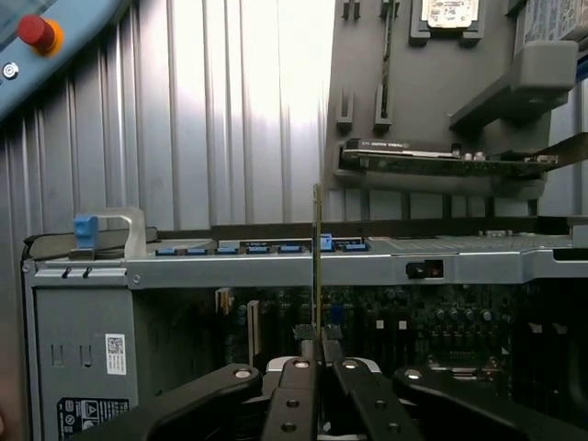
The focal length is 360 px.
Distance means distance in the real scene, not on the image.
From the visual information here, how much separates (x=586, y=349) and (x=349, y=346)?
8.04 inches

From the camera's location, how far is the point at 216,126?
38.1 centimetres

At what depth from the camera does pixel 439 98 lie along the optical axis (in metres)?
0.344

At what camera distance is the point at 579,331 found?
309 millimetres

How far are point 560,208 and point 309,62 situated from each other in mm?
284

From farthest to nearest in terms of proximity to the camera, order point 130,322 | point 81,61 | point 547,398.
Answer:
1. point 81,61
2. point 547,398
3. point 130,322

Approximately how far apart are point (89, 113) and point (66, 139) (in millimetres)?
39

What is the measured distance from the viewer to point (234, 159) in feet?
1.243

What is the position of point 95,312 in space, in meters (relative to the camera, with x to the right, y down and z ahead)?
(-0.123, 0.055, 0.223)

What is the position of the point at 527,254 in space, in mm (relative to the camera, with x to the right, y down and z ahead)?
(127, 16, 194)

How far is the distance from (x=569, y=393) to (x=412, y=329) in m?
0.150

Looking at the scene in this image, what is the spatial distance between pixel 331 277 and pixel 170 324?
140mm

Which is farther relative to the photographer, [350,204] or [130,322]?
[350,204]

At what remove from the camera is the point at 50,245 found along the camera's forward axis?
24.0 cm

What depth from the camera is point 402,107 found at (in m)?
0.348

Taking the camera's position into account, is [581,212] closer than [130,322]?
No

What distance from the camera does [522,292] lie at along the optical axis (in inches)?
12.98

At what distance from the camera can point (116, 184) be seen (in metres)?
0.396

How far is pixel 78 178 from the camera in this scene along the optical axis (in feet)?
1.312

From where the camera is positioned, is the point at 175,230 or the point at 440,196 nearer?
the point at 440,196

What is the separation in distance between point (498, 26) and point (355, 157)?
0.644 feet

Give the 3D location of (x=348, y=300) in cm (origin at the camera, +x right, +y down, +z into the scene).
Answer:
(5.4, 7.3, 35.0)

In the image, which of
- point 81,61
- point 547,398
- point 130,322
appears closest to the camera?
point 130,322
